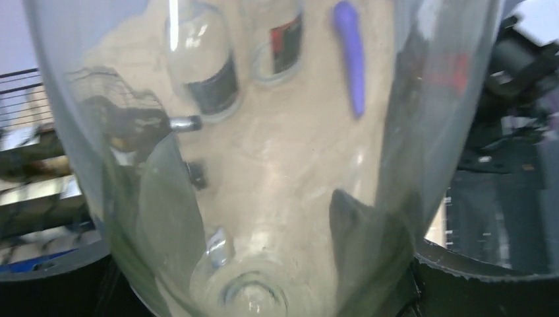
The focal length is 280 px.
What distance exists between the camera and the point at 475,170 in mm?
383

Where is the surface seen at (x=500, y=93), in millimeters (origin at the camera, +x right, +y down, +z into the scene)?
(261, -81, 339)

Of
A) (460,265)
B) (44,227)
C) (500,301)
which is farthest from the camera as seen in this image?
(44,227)

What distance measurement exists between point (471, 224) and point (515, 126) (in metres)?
0.164

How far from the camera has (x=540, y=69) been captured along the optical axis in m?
0.293

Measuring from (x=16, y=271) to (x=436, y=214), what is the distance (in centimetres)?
48.8

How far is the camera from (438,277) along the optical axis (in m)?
0.064

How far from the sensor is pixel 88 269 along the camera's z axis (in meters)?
0.070

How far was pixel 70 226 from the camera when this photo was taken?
32.6cm

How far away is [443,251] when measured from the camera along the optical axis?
3.34 inches

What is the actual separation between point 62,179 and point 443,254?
394 mm

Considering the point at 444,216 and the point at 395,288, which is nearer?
the point at 395,288

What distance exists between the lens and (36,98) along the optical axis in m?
0.459

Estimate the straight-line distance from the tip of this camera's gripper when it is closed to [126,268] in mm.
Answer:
75

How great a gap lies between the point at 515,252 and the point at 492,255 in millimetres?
29

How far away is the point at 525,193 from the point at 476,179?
6.1 cm

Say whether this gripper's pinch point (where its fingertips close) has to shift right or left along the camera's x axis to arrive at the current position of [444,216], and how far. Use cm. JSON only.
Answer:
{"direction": "right", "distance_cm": 21.8}

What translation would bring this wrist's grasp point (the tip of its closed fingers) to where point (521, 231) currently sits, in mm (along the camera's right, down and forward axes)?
(305, 64, 202)

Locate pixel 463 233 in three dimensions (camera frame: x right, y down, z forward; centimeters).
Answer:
(22.7, 9.2, 35.5)

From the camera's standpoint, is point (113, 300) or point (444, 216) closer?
point (113, 300)

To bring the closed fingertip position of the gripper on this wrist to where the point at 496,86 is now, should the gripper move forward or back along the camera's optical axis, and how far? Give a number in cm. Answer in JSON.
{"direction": "forward", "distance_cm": 18.9}

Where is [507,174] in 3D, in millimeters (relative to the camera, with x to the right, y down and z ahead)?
(303, 19, 380)

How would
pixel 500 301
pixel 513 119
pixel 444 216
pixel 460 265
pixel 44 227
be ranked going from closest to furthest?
pixel 500 301, pixel 460 265, pixel 44 227, pixel 444 216, pixel 513 119

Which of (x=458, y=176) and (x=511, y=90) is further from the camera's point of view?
(x=458, y=176)

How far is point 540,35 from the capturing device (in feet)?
0.941

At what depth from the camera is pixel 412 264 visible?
0.251 ft

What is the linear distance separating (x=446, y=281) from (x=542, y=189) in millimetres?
437
